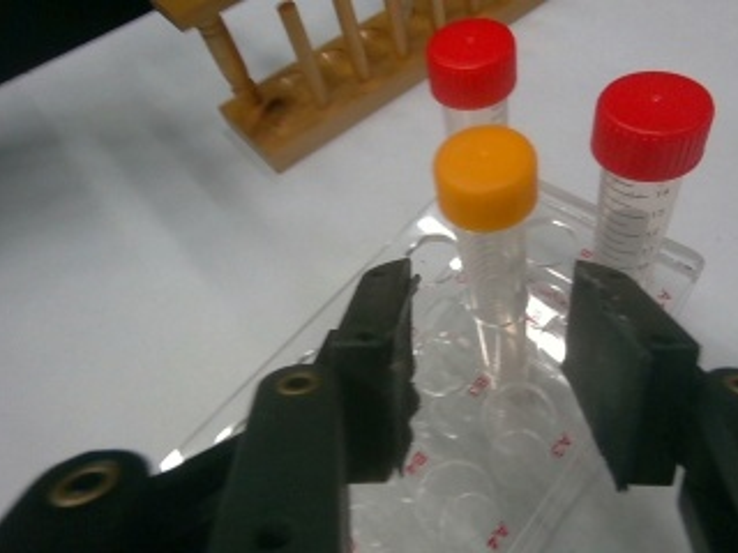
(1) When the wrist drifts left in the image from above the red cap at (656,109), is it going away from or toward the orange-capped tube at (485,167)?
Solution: toward
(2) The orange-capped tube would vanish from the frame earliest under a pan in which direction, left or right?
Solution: left
